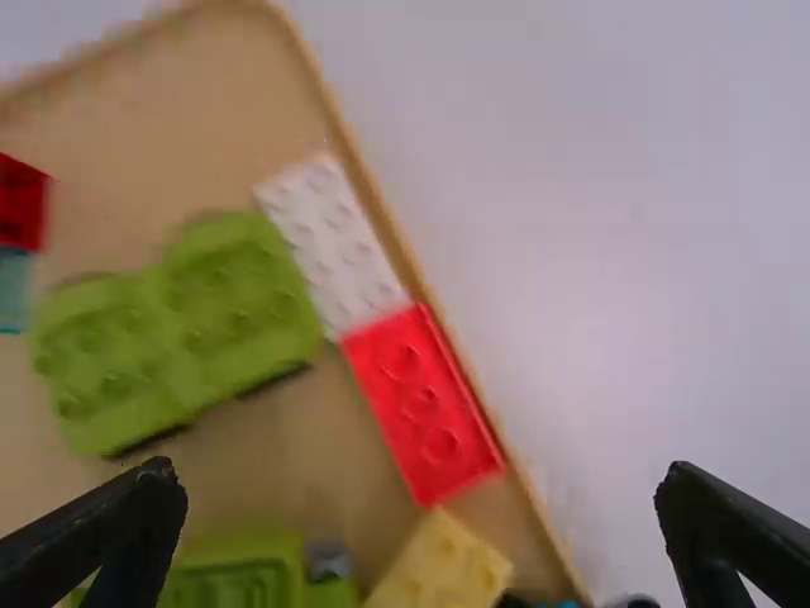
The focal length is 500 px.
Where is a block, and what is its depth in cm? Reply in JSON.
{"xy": [437, 433], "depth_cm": 17.1}
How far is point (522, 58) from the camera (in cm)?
19.6
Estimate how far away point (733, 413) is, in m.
0.182
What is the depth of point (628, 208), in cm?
19.0
